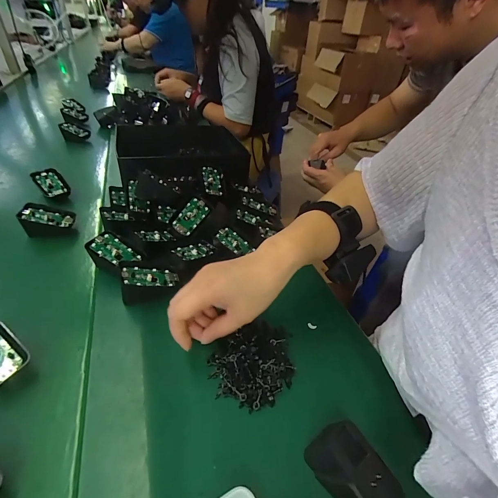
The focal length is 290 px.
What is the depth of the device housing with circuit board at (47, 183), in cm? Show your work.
Edge pixels: (40, 170), (63, 198)
Physical span ≈ 6.4 cm
Span in pixels = √((63 − 40)² + (198 − 170)²) = 36 px
Depth = focal length × physical span / span in pixels = 290 × 6.4 / 36 = 51.6 cm
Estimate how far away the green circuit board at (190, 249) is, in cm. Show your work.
Edge pixels: (176, 256), (214, 246)
Physical span ≈ 5.3 cm
Span in pixels = √((214 − 176)² + (256 − 246)²) = 39 px
Depth = focal length × physical span / span in pixels = 290 × 5.3 / 39 = 39.4 cm
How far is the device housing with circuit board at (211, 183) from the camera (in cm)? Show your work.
Edge pixels: (211, 167), (211, 195)
Physical span ≈ 4.9 cm
Span in pixels = 195 − 167 = 28 px
Depth = focal length × physical span / span in pixels = 290 × 4.9 / 28 = 50.8 cm
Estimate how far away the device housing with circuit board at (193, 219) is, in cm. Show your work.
Edge pixels: (204, 201), (177, 232)
Physical span ≈ 6.3 cm
Span in pixels = √((204 − 177)² + (232 − 201)²) = 41 px
Depth = focal length × physical span / span in pixels = 290 × 6.3 / 41 = 44.6 cm
